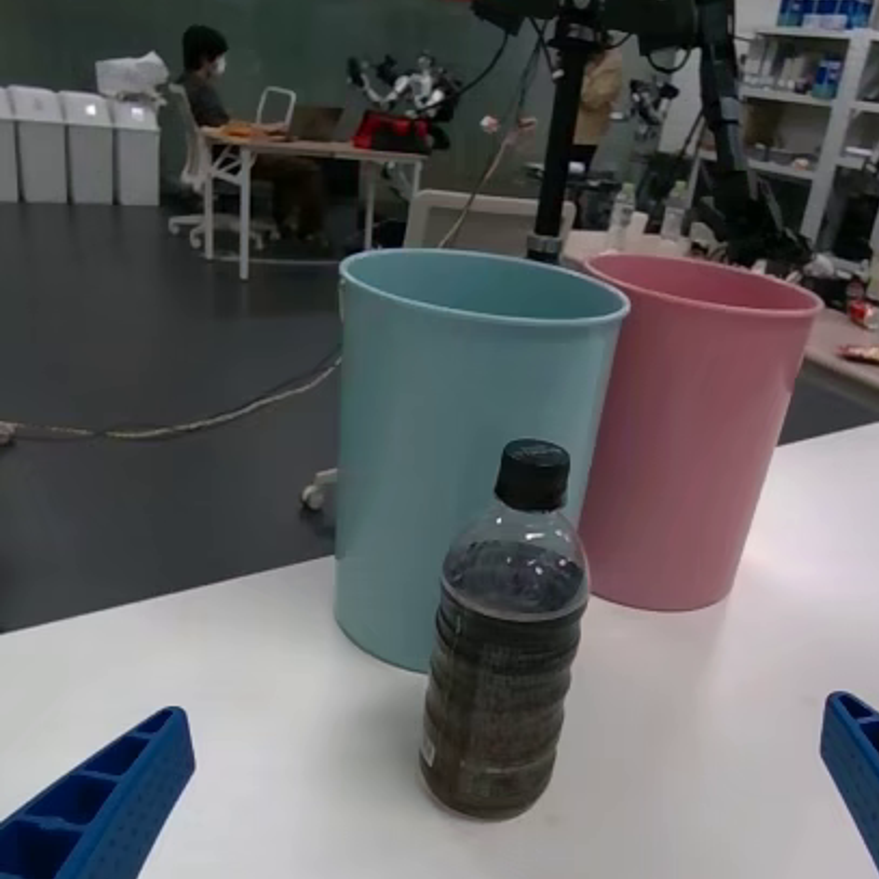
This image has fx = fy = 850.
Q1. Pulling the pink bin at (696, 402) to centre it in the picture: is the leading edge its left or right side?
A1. left

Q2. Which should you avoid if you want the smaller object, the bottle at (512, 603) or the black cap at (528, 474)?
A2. the bottle

